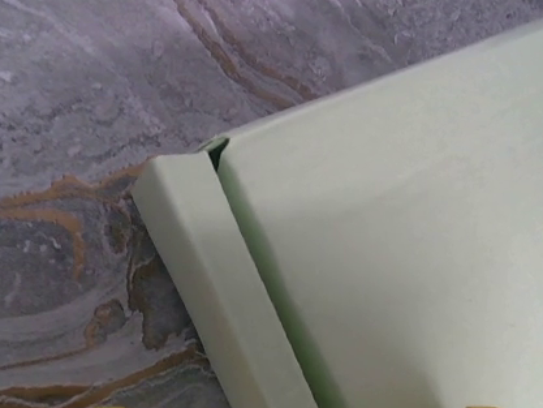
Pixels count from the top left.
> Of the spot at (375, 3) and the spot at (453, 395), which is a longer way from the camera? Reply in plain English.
It would be the spot at (375, 3).
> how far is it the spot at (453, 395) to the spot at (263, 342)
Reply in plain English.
Around 4.3 centimeters.
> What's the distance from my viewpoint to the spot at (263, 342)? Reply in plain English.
Its depth is about 7.9 centimeters.
